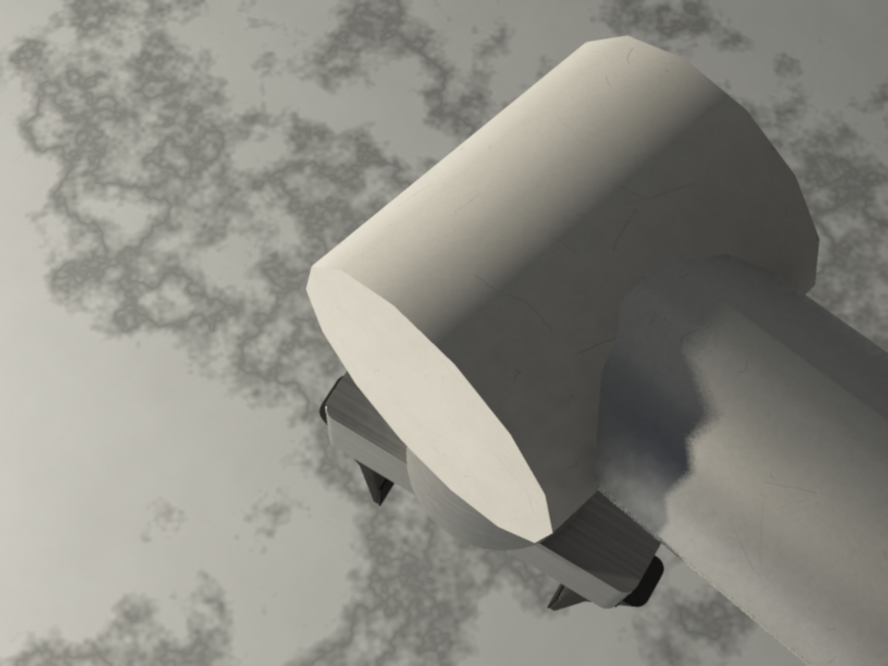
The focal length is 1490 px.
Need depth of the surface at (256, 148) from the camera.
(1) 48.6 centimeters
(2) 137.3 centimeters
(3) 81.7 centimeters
3
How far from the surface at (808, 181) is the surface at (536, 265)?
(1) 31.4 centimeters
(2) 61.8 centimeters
2
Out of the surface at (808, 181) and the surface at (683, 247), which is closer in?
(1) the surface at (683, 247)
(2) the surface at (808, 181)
1
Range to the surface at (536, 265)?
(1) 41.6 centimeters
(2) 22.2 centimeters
2
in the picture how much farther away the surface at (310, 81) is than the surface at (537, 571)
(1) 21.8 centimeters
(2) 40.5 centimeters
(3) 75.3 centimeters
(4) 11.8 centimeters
4
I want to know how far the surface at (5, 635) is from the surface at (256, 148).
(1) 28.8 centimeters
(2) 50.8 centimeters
1
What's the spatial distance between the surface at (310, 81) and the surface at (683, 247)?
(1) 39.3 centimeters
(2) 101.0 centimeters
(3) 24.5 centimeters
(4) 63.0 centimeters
4
